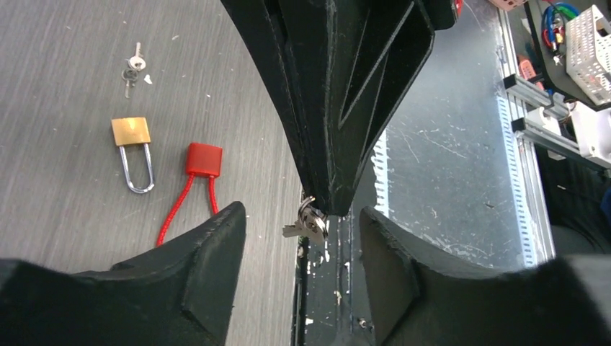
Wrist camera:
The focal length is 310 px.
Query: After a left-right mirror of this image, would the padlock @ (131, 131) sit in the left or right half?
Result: right
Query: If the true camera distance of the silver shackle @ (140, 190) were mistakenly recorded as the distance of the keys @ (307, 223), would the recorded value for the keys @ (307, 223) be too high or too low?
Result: too high
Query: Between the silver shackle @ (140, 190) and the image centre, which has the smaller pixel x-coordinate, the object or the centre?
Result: the object
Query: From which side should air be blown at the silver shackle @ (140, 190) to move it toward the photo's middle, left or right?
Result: left
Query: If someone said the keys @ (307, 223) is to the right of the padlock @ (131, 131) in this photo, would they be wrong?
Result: no
